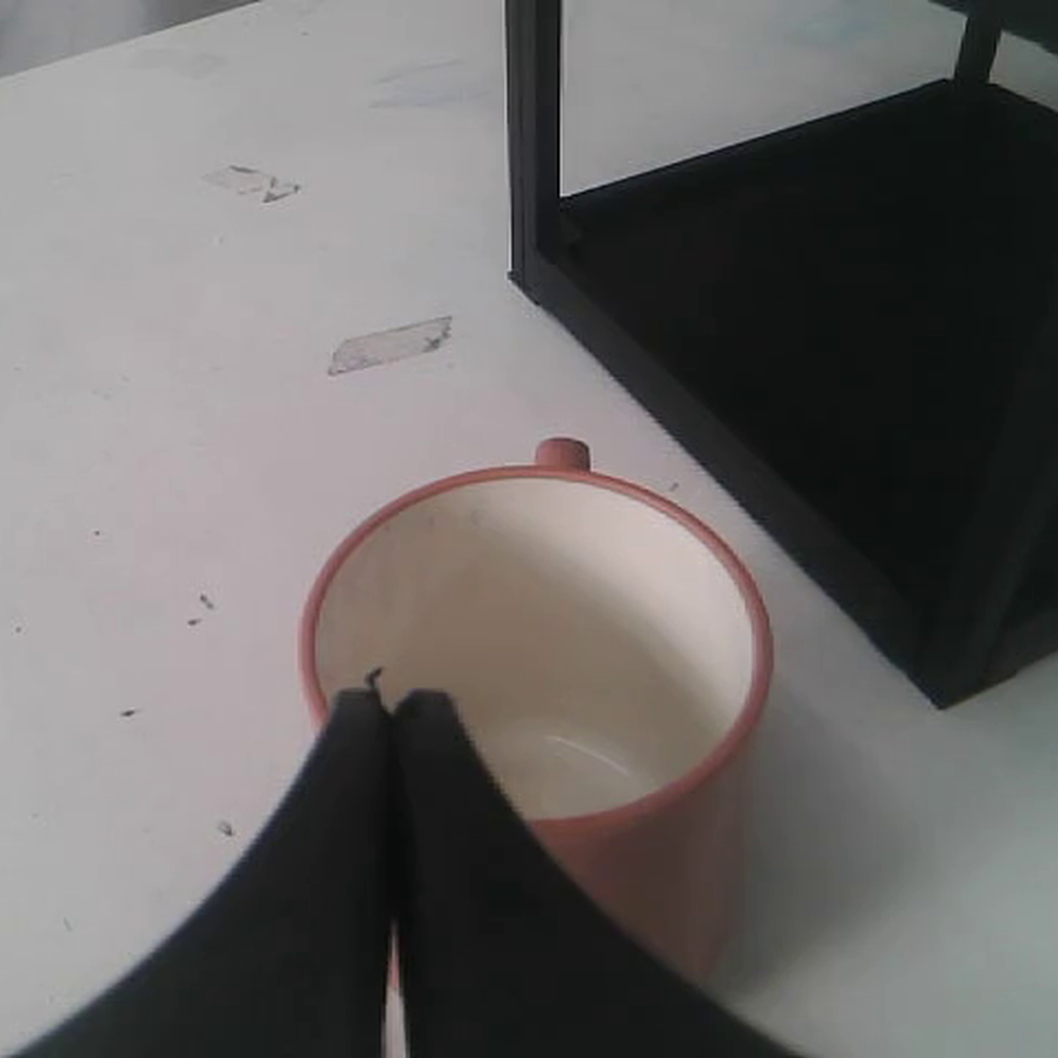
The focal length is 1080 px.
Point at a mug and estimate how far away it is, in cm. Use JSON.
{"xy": [646, 660], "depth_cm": 22.8}
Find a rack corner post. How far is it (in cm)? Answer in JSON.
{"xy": [534, 131], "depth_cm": 38.4}
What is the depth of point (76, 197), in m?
0.55
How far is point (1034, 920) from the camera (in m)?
0.23
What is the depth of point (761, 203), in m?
0.42
